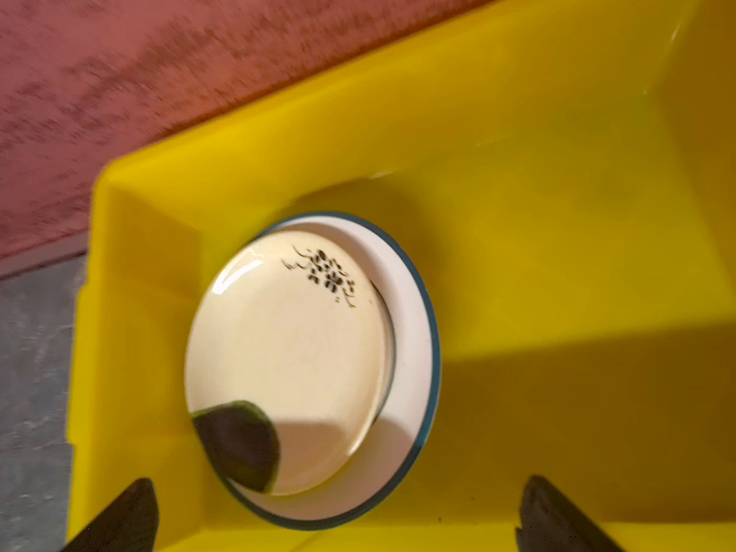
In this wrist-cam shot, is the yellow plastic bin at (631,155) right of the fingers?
yes
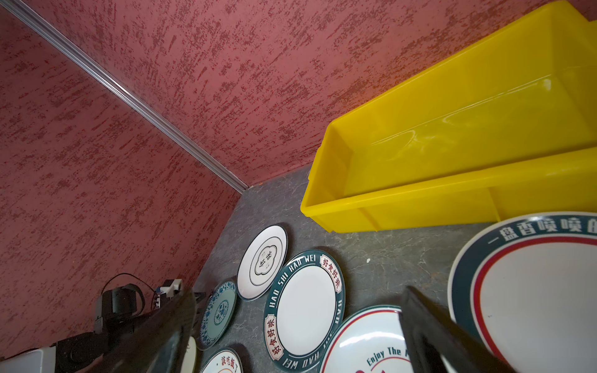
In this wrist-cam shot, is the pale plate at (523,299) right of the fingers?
yes
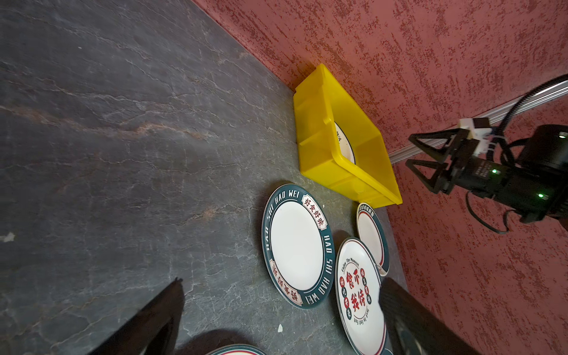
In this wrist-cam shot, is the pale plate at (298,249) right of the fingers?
yes
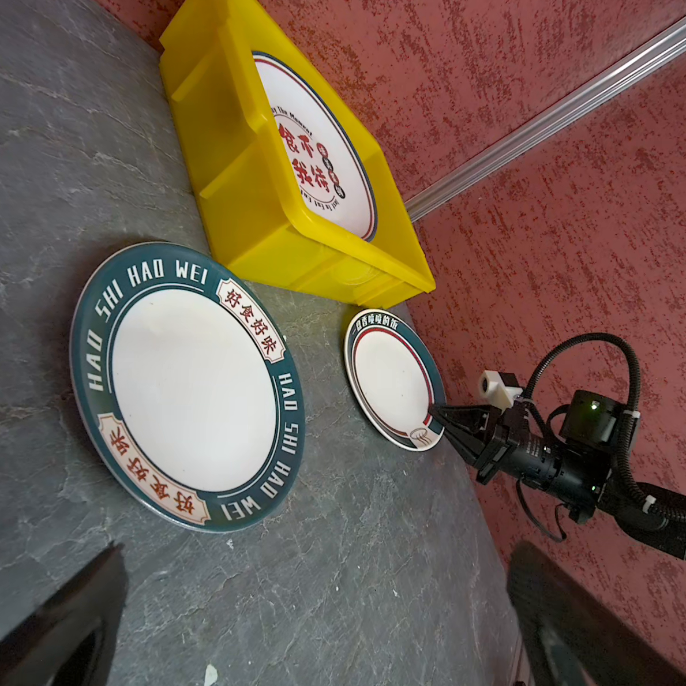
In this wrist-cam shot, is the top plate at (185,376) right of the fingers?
no
